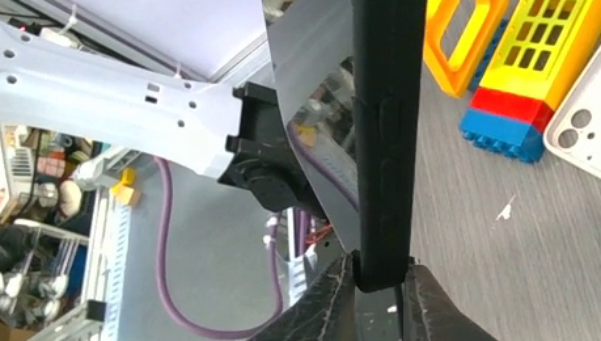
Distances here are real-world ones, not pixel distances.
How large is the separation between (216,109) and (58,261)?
8.343 feet

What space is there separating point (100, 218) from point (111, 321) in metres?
0.215

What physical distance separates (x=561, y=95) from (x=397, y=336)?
0.234 m

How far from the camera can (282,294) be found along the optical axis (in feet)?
1.914

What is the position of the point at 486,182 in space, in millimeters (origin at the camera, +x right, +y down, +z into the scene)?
(154, 10, 450)

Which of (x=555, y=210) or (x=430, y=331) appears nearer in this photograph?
(x=430, y=331)

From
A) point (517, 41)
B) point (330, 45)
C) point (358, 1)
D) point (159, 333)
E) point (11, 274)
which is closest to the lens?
point (358, 1)

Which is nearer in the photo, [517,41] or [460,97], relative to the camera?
[517,41]

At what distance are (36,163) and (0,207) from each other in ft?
0.796

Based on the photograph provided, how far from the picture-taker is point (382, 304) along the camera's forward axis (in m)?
0.483

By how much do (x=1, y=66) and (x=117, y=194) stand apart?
54.2 centimetres

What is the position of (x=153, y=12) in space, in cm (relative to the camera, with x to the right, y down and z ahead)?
(-18.3, -20.1, 77.7)

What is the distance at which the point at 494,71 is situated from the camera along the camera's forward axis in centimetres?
44.6

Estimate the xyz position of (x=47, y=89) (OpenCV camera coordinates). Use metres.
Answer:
(-0.168, -0.053, 0.416)

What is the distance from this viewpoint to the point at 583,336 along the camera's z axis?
34.7 centimetres

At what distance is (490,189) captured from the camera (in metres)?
0.445

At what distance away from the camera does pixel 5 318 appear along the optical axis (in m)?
2.550

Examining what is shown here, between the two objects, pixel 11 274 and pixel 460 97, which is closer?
pixel 460 97

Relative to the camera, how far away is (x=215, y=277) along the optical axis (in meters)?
0.682

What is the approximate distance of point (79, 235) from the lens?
2.686 metres

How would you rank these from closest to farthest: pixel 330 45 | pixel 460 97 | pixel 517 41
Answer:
pixel 330 45
pixel 517 41
pixel 460 97

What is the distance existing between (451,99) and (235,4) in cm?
36.8

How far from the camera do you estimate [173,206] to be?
0.820 m
